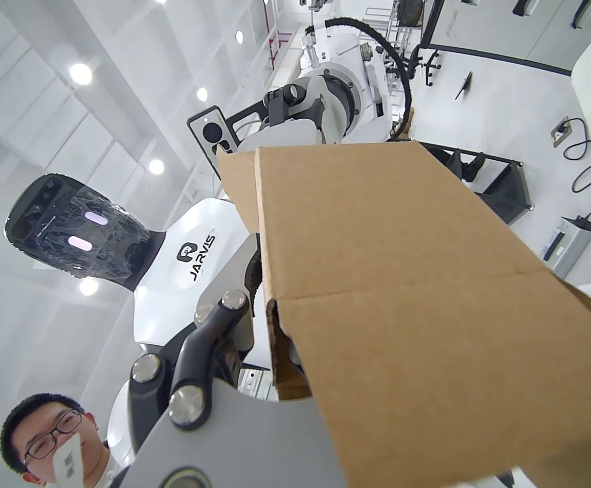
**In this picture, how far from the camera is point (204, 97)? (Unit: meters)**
~4.672 meters

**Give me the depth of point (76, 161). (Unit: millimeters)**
~3347 millimeters

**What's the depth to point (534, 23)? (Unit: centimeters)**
~56.1 centimeters

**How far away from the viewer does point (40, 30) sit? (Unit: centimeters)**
~268.3 centimeters

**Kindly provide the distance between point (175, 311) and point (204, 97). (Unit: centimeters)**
~546.9 centimeters

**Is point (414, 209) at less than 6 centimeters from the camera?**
No

